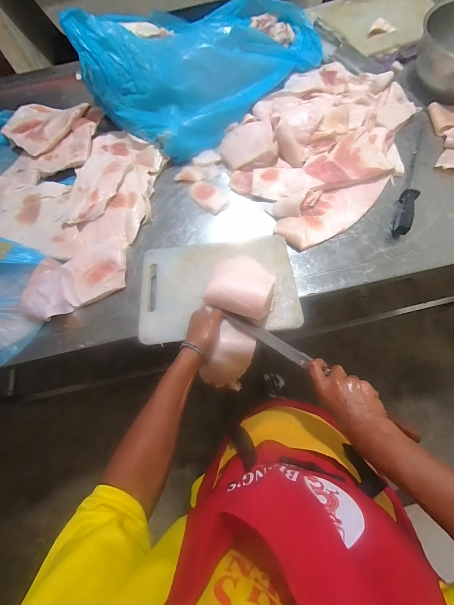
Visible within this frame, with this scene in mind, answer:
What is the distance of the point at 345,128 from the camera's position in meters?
0.644

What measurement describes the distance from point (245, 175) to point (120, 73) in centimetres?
40.8

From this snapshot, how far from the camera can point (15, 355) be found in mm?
540

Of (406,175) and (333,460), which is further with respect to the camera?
(406,175)

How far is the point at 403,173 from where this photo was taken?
0.636 meters

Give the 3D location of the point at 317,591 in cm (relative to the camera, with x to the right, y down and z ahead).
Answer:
(6.1, 19.7, 16.9)

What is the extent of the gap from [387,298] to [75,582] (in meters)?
1.603

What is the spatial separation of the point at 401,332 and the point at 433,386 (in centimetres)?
29.3

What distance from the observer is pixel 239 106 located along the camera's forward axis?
692mm

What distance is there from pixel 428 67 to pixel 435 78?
3.4 cm

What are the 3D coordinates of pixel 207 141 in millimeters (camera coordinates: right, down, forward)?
(-56, -458, 705)

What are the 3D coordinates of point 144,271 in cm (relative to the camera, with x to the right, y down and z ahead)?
(-19.5, -7.2, 58.3)

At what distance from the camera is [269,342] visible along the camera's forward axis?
1.525 ft

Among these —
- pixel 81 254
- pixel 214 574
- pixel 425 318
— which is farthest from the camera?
pixel 425 318

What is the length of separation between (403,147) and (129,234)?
2.535 feet

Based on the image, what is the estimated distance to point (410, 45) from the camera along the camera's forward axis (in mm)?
786

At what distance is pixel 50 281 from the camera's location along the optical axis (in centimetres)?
55.7

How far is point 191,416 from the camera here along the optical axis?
4.097 feet

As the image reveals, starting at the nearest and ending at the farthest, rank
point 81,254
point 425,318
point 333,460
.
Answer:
1. point 333,460
2. point 81,254
3. point 425,318

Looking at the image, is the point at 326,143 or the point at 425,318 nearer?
the point at 326,143

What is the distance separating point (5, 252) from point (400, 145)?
3.392 feet

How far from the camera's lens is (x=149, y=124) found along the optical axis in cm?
66.9
